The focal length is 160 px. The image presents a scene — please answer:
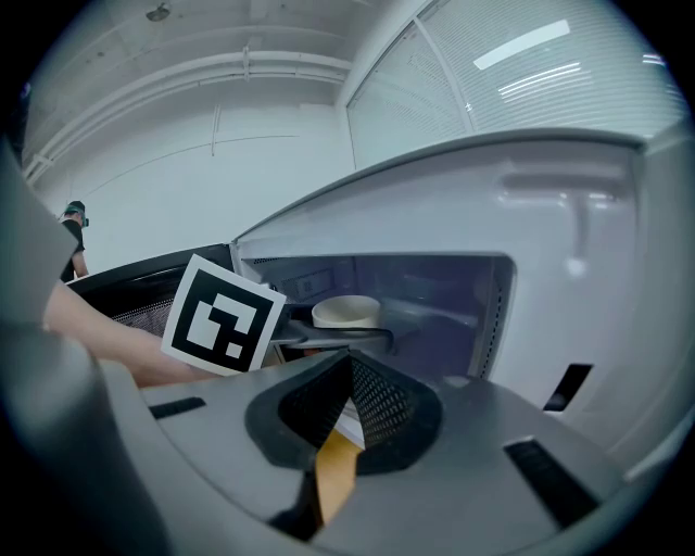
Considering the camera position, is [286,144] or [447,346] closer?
[447,346]

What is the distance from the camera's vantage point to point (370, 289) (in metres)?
0.43

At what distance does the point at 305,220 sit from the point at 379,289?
1.171 ft

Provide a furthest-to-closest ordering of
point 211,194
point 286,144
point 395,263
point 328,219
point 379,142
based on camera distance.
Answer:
point 286,144 > point 211,194 > point 379,142 > point 395,263 > point 328,219

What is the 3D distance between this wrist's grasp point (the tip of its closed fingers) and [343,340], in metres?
0.02

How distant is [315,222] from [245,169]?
6.197 feet

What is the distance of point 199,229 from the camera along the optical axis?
1.23 metres

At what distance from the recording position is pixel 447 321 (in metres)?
0.30

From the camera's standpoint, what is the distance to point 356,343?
13.2cm

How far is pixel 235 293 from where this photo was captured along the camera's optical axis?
8.8cm

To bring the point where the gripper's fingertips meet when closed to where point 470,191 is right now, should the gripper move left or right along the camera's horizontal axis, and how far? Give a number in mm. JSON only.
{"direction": "right", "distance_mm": 42}

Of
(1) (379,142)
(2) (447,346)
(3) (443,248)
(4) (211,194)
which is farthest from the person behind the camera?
(4) (211,194)

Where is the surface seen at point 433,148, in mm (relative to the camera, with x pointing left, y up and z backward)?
(-24, 36, -37)

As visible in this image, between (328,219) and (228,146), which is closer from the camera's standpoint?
(328,219)

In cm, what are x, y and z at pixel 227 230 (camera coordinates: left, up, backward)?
(117.0, 42.0, -134.0)

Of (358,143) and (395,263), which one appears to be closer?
(395,263)

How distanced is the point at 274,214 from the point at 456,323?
0.36 meters

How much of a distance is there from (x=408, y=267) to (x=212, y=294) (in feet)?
1.14

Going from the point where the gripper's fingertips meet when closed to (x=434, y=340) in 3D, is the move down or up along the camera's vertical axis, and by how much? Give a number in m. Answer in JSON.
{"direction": "down", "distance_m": 0.067}

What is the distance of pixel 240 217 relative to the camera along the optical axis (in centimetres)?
137.2

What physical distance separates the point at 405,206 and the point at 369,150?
156.5cm

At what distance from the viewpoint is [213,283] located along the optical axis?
82 mm

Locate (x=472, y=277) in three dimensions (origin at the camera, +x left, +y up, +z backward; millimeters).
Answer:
(-225, -6, -258)

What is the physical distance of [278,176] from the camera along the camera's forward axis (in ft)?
4.73

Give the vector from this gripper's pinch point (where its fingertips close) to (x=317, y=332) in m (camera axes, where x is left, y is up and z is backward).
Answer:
(0.020, 0.004, -0.026)

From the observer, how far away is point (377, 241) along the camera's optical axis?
0.06m

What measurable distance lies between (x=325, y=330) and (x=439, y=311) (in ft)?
0.93
